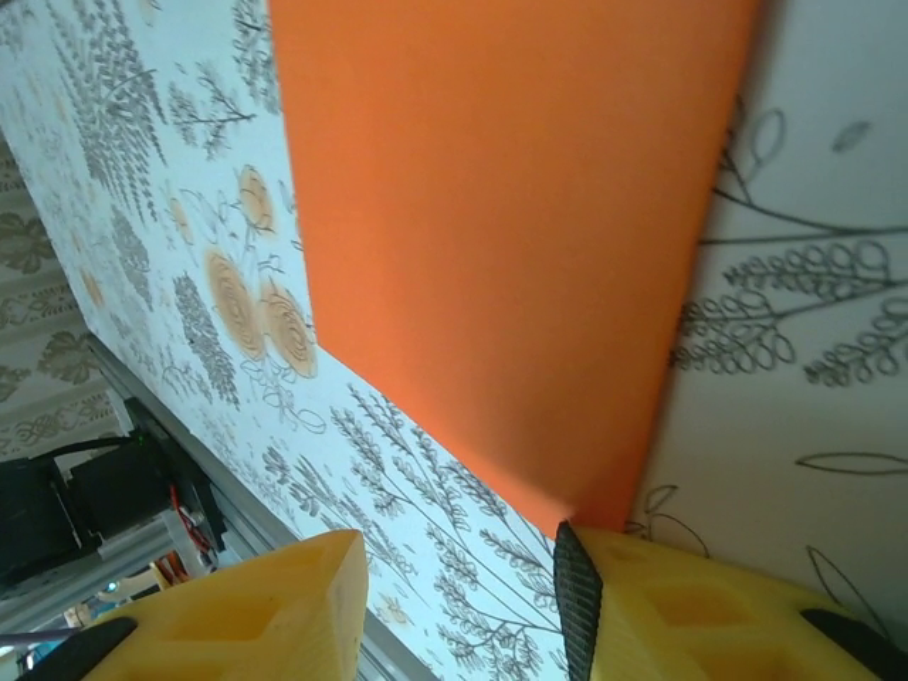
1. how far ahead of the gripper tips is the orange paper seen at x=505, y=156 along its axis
1 centimeter.
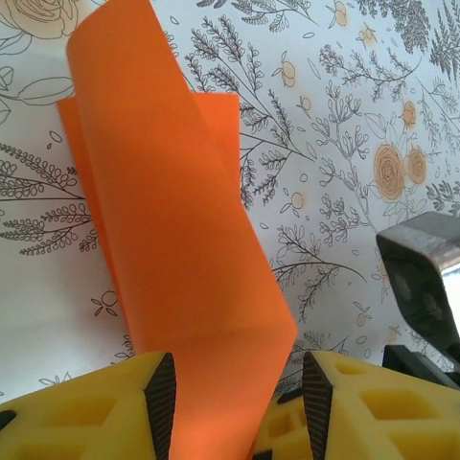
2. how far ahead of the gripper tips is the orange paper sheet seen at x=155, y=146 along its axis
4 centimeters.
